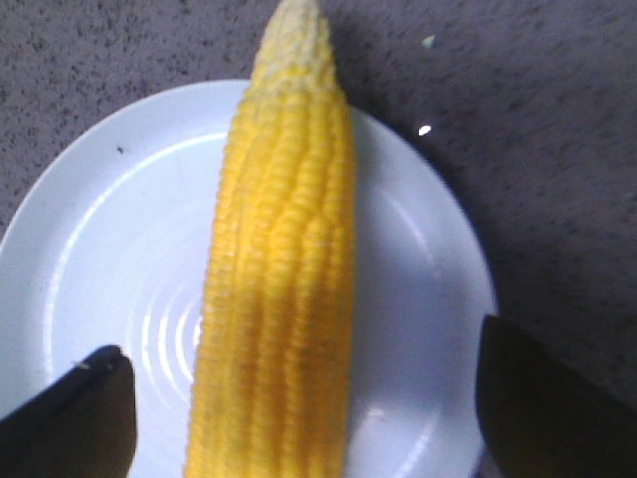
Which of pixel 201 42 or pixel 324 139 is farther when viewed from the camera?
pixel 201 42

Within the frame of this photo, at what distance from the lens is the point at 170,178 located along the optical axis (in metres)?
0.21

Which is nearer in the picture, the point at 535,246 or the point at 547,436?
the point at 547,436

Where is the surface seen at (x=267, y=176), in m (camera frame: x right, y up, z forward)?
(-0.014, 0.018, 0.156)

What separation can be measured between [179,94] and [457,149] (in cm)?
9.9

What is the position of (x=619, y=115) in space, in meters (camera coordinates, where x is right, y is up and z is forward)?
(0.100, 0.041, 0.191)

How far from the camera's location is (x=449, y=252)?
18.6 cm

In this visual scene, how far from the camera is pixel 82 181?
0.671ft

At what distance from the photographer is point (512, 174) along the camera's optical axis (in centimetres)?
19.6

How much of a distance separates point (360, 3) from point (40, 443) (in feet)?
0.58

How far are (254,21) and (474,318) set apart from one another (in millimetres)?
133

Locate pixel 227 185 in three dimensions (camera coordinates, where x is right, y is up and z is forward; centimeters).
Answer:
(-2.7, 1.6, 16.5)

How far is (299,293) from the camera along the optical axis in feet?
0.51

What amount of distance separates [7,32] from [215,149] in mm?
105

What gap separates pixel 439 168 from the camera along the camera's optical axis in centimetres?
19.9

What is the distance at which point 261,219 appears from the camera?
0.16 meters

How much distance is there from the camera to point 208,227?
20.6 centimetres

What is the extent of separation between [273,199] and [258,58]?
0.04 m

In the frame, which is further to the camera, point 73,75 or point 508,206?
point 73,75

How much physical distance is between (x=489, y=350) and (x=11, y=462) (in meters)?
0.09

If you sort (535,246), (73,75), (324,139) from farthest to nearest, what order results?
1. (73,75)
2. (535,246)
3. (324,139)

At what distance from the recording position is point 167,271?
0.21 meters

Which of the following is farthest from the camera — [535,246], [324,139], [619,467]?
[535,246]
